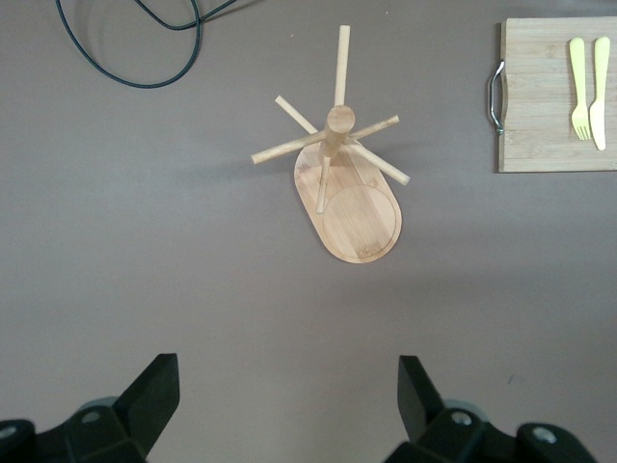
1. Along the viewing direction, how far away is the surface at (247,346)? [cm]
I'd estimate 63.3 cm.
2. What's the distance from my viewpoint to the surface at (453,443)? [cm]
Roughly 9.5 cm.
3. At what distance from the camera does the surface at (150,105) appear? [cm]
59.8 cm or so.
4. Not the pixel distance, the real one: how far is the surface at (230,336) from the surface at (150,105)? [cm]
Just about 40.0 cm.
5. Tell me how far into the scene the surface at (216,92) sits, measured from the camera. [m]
I'd estimate 0.598 m.
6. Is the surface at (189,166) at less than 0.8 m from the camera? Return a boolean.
True
